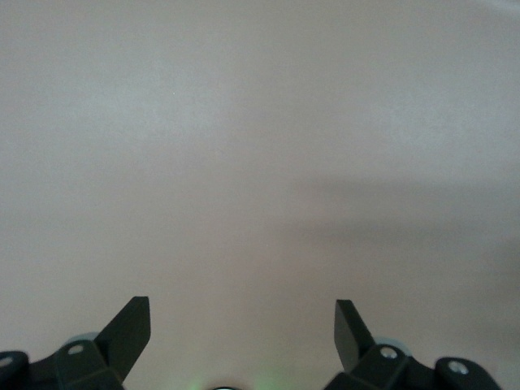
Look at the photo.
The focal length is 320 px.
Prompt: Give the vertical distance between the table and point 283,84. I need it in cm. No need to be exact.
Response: 0 cm

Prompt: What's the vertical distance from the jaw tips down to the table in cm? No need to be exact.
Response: 47 cm

